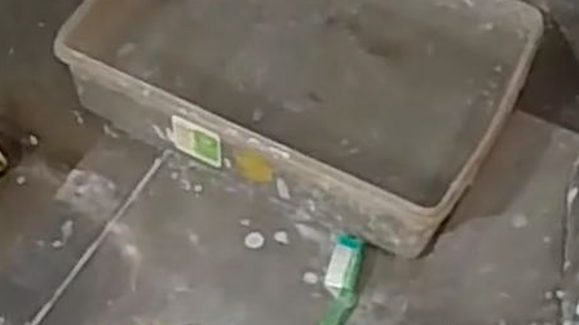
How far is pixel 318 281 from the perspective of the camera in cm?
57.5

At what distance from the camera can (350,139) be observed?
0.62 metres

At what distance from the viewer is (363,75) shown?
25.67 inches

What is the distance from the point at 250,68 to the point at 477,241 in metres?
0.20

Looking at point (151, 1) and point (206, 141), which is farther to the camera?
point (151, 1)

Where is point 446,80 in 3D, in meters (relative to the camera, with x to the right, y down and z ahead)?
(0.110, -0.057, 0.653)

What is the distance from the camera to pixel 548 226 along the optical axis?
57.8 centimetres

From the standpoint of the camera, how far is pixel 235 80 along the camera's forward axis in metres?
0.64

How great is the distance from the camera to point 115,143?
0.64 metres

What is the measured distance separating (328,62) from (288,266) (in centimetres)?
15.7

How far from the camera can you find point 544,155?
0.60m

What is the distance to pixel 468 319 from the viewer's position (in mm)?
541

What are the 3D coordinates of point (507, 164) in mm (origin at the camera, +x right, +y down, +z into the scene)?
(140, 1, 599)

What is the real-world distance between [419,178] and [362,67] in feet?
0.32

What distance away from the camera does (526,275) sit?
55.9cm

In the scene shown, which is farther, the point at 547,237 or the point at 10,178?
the point at 10,178

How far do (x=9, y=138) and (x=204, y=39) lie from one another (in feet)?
1.27

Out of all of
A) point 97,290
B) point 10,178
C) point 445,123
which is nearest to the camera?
point 97,290

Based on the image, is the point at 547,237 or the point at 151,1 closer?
the point at 547,237

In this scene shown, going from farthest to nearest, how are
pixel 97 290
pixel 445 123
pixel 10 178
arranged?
pixel 10 178 > pixel 445 123 > pixel 97 290

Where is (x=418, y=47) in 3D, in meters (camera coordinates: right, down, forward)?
(0.092, -0.082, 0.668)

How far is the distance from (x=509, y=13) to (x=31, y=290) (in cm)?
35.9

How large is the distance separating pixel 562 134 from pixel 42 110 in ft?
1.69
